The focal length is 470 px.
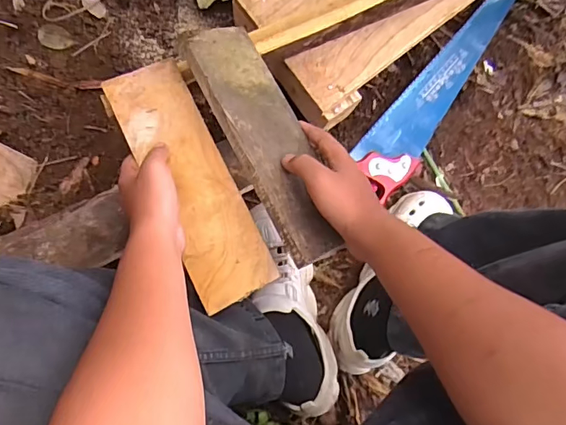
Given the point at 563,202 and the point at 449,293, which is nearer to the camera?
the point at 449,293

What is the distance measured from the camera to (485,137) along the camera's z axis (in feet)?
2.583

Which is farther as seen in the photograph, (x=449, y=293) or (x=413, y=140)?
(x=413, y=140)

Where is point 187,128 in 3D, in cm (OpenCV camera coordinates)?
(-10.9, -9.6, 52.8)

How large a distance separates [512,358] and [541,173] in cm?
59.1

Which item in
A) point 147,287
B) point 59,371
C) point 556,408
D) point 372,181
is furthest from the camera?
point 372,181

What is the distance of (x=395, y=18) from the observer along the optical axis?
642 millimetres

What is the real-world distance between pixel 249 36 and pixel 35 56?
1.020ft

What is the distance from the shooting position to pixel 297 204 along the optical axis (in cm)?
47.5

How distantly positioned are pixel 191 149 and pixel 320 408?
0.352m

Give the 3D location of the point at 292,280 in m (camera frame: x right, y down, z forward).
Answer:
(0.011, 0.088, 0.611)

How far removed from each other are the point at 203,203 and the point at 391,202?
1.179 feet

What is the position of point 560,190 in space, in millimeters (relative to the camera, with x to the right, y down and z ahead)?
(452, -36, 800)

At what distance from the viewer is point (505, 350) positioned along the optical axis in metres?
0.301

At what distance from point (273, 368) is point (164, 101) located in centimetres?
33.0

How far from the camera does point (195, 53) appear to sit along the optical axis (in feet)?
1.636

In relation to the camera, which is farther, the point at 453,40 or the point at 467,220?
the point at 453,40

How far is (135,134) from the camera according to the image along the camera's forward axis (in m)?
0.530

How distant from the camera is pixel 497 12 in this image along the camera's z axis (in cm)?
79.2

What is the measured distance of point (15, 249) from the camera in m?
0.515

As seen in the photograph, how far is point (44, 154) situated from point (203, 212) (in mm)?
294

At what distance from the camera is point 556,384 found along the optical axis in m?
0.278

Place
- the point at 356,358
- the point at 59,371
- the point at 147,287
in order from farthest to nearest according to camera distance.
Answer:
the point at 356,358 → the point at 147,287 → the point at 59,371
